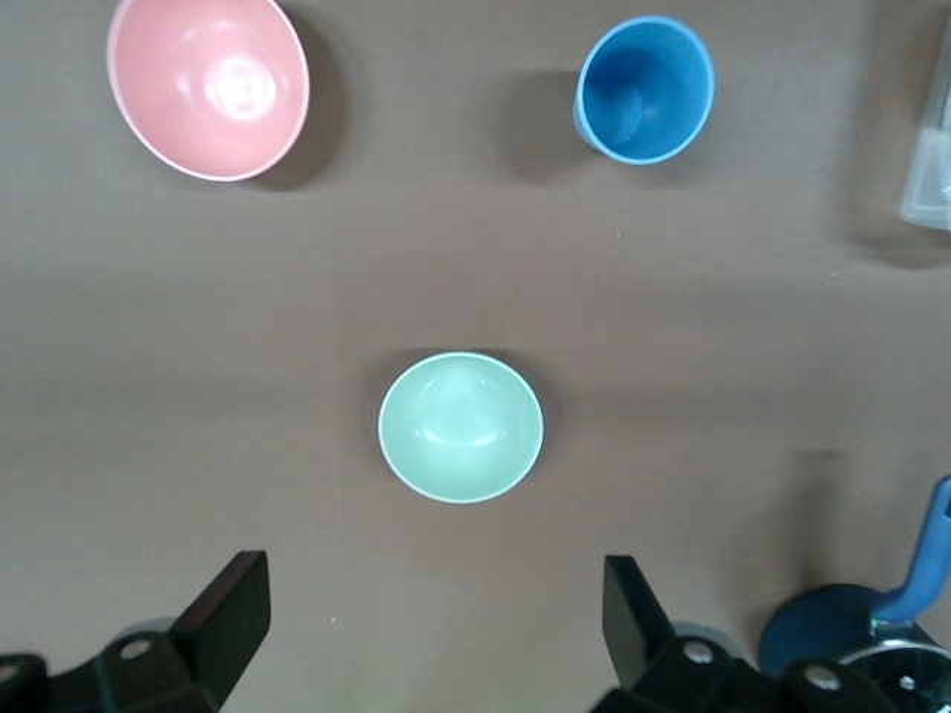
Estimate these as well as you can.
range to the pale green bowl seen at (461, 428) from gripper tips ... 0.358 m
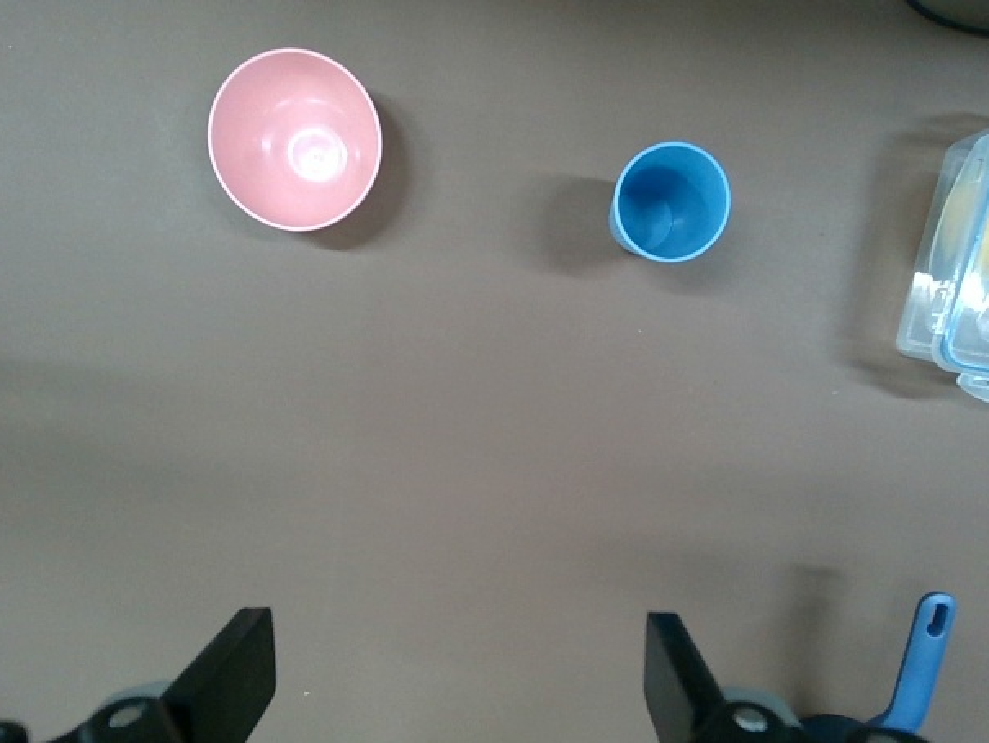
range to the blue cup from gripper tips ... 0.449 m
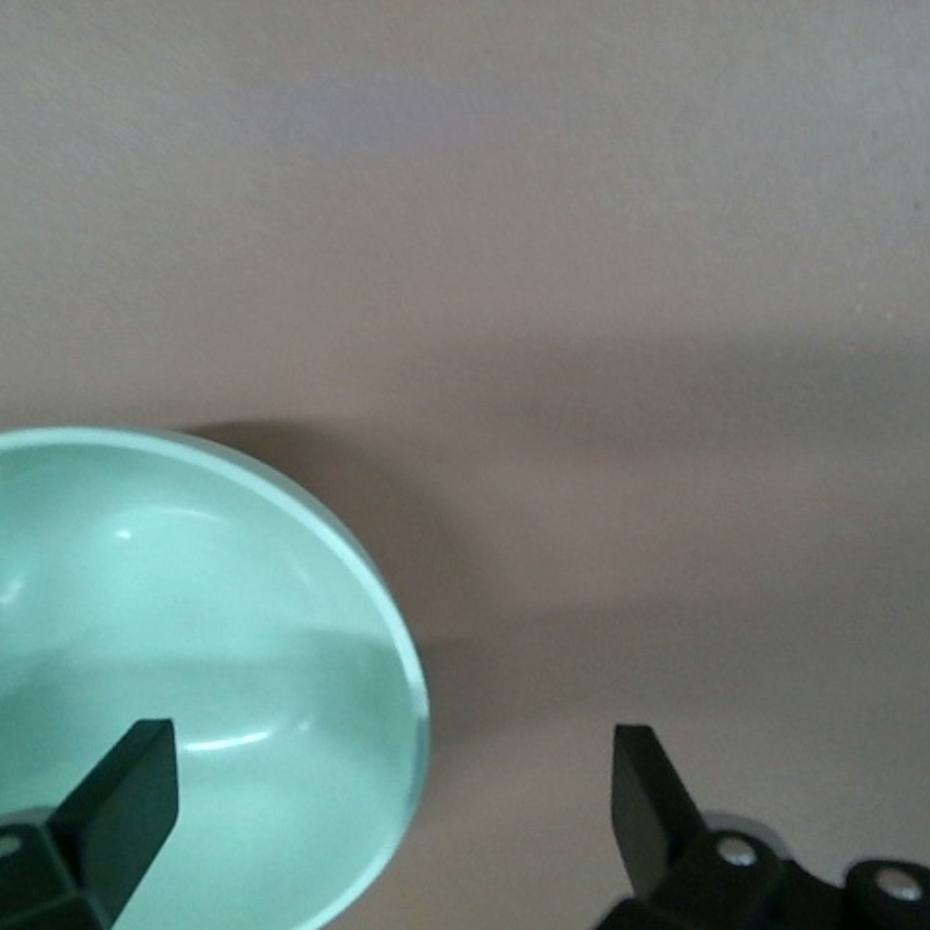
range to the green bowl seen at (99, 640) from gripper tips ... 0.093 m
